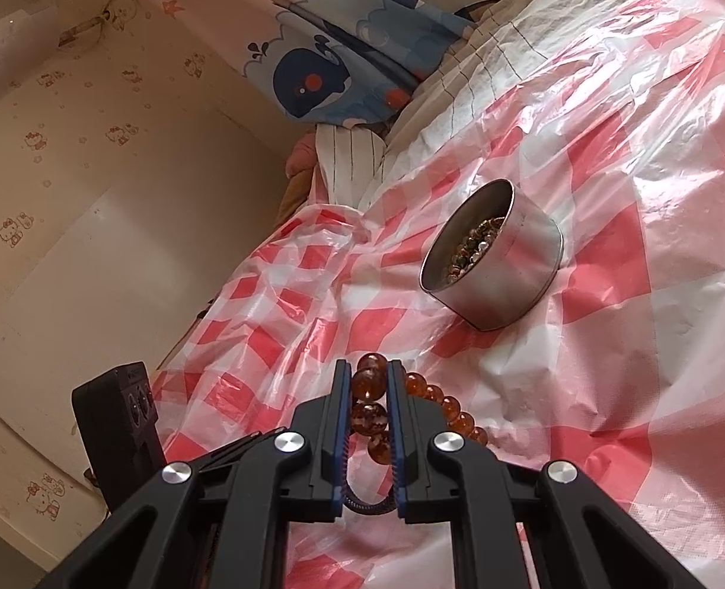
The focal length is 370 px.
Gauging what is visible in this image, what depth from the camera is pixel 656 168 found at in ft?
0.445

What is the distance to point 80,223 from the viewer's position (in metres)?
0.839

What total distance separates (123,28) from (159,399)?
158.1cm

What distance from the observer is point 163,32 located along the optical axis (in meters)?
1.030

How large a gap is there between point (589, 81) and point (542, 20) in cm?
37.0

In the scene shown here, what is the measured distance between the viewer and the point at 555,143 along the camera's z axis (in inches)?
10.10

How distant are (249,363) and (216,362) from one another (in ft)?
0.180

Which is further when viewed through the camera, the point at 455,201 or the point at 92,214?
the point at 92,214

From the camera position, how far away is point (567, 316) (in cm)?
16.5

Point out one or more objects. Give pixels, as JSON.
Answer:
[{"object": "amber bead bracelet", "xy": [367, 387]}]

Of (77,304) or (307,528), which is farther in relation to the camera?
(77,304)

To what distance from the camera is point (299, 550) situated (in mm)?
199

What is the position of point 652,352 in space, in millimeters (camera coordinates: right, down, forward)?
(115, 24, 111)

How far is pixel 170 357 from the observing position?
795 mm

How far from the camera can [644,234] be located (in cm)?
13.2

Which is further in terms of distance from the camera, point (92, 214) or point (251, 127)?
point (251, 127)

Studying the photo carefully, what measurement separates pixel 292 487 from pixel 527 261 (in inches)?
7.30

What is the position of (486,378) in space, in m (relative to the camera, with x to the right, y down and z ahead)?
(0.071, 0.048, 0.196)
